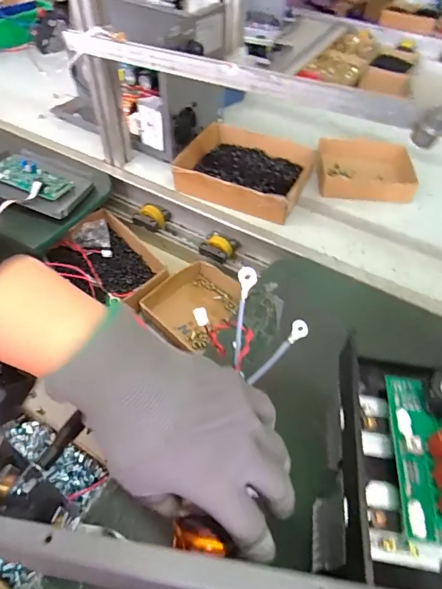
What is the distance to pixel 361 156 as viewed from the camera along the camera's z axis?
0.81 metres

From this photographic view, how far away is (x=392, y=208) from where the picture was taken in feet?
2.48

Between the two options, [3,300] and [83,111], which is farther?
[83,111]

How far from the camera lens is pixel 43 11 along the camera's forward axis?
3.767 ft

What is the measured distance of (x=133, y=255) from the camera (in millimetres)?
737

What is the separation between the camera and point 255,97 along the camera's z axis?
0.96m

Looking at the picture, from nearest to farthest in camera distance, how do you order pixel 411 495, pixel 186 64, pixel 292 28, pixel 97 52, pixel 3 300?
pixel 3 300, pixel 411 495, pixel 186 64, pixel 97 52, pixel 292 28

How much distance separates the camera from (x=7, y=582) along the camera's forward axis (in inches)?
16.11

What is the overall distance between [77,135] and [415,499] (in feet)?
3.04

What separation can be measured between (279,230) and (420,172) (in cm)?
33.3

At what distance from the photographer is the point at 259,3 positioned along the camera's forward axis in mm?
1368

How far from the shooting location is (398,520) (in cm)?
26.4

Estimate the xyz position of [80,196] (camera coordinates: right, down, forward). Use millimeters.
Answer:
(-252, -176, 721)

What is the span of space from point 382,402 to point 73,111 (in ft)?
3.02

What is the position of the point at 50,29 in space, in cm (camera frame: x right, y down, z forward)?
(-47.6, -74.3, 112.8)

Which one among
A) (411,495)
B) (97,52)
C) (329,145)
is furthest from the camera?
(329,145)

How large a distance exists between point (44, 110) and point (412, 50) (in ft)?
3.91

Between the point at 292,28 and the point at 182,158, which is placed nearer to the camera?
the point at 182,158

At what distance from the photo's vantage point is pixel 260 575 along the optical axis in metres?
0.21

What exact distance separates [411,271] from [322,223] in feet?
0.56

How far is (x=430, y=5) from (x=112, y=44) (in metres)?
1.30

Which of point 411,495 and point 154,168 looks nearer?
point 411,495

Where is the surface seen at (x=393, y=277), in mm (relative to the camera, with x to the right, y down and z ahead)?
(275, -27, 642)
